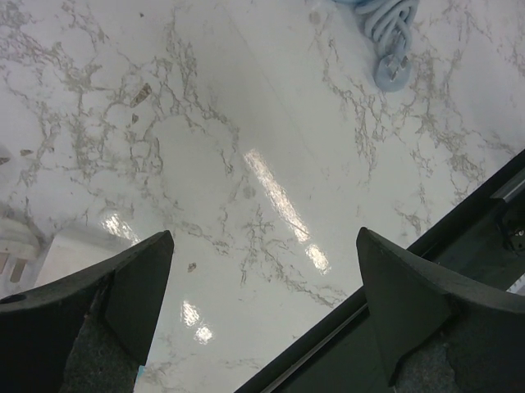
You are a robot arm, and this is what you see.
Which way is the round blue socket at pixel (392, 73) from the fingertips, left or right, and how far? right 134 millimeters
How far must you still advance to be level with the round blue socket at pixel (392, 73)? roughly 234 millimeters
